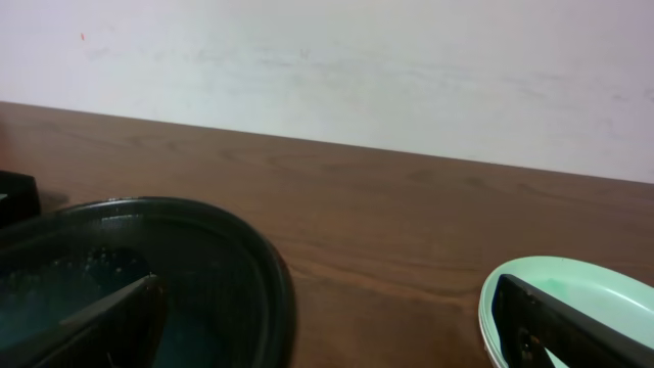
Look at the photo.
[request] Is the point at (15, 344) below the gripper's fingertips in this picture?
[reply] yes
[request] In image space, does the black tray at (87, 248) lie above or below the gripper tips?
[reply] above
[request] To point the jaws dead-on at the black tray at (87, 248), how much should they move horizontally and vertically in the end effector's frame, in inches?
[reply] left: 10.1, down: 5.6
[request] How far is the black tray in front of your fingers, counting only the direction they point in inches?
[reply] 8.6
